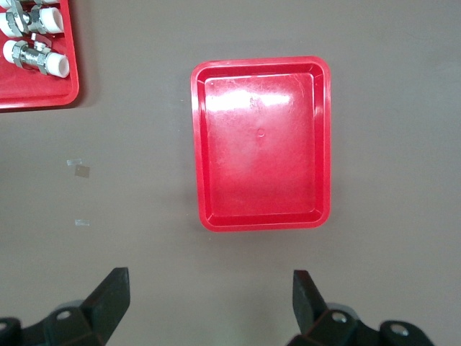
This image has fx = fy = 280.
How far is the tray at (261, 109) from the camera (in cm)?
54.0
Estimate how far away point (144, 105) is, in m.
0.561
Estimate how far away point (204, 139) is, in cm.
55.3
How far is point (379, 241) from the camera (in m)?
0.593
